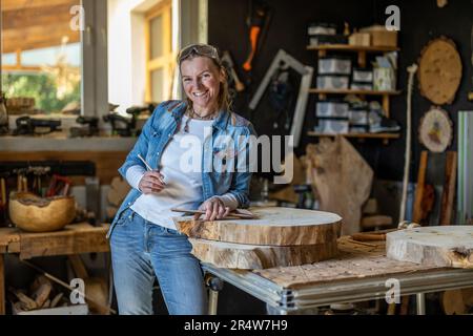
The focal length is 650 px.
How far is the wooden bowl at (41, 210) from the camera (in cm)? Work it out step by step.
Edges: (8, 210), (74, 216)
Physical size parallel to the image plane: about 36.6 cm
Size in the image = sqrt((74 - 8)^2 + (216 - 210)^2) = 66 px
Distance = focal length * physical size / size in the image = 650 * 36.6 / 66 = 360.5 cm
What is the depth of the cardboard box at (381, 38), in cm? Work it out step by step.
Edges: (359, 30), (397, 32)
Physical size parallel to the image plane: about 28.7 cm
Size in the image = sqrt((397 - 359)^2 + (32 - 30)^2) = 38 px
Distance = focal length * physical size / size in the image = 650 * 28.7 / 38 = 490.9 cm
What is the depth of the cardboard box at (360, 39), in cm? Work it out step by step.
Edges: (348, 38), (370, 40)
Physical size parallel to the image plane: about 17.0 cm
Size in the image = sqrt((370 - 348)^2 + (40 - 38)^2) = 22 px
Distance = focal length * physical size / size in the image = 650 * 17.0 / 22 = 502.3 cm
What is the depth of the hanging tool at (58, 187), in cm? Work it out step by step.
Edges: (48, 186), (71, 186)
Physical size parallel to the image plane: about 14.3 cm
Size in the image = 71 - 48 = 23 px
Distance = focal length * physical size / size in the image = 650 * 14.3 / 23 = 404.1 cm
